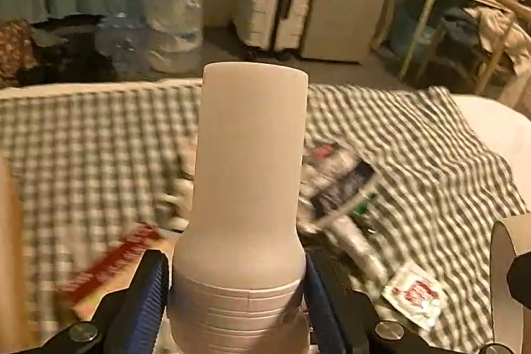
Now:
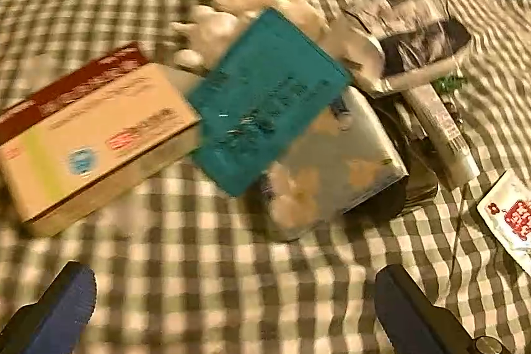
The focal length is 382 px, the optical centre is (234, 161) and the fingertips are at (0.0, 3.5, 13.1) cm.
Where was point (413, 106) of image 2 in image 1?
[335, 233]
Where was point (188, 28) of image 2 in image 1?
[176, 199]
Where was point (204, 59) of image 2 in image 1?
[192, 226]
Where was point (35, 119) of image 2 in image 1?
[95, 286]
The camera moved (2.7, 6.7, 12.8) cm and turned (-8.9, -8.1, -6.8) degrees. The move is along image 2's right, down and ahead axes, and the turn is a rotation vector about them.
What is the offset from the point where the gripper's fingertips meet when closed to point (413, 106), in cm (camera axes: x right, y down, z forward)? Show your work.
Same point in image 1: (335, 233)
Lens distortion: too large to triangulate
Depth ≈ 22.9 cm
Right of the camera ≈ 11.7 cm
Down from the camera ≈ -3.6 cm
From the fingertips = (right, down, depth) − fingertips = (11.7, -3.6, 22.9) − (0.0, 3.5, 13.1) = (11.7, -7.1, 9.8) cm
Between the fingers? no
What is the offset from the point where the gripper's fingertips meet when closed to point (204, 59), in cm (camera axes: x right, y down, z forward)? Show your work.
Same point in image 1: (192, 226)
Lens distortion: small
Corrected for the turn = (192, 226) rotated by (8.9, 8.1, 6.8) degrees = (243, 164)
Shift in y = 164 − 59 = 105 px
Pixels from centre = 164 − 161 = 3 px
Depth = (focal length × move down − pixels from centre × move ahead) / shift = (382 × 6.7 − 3 × 12.8) / 105 = (2559.4 − 38.4) / 105 = 2521 / 105 = 24.0 cm
Right of the camera ≈ -1.9 cm
Down from the camera ≈ -6.6 cm
From the fingertips = (right, down, depth) − fingertips = (-1.9, -6.6, 24.0) − (0.0, 3.5, 13.1) = (-1.9, -10.1, 10.9) cm
Between the fingers? no
